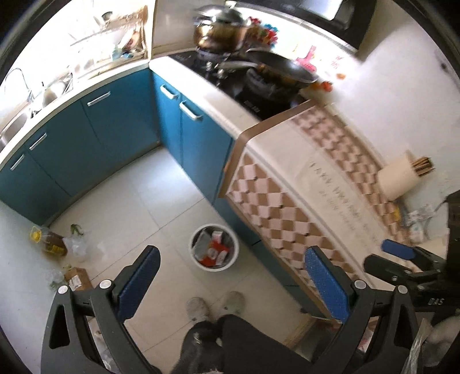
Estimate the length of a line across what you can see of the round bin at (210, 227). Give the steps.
Actual size ~ 25.3 cm
Opposite edges: (189, 247), (239, 247)
Size in the image = 239 - 189 = 50 px
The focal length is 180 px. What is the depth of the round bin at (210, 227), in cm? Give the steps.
Depth = focal length * actual size / size in the image = 180 * 25.3 / 50 = 91.1 cm
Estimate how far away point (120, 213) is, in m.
1.05
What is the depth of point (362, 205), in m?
0.50
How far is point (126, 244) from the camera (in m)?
0.97
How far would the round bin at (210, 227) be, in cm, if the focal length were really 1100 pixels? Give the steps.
Depth = focal length * actual size / size in the image = 1100 * 25.3 / 50 = 556.6 cm
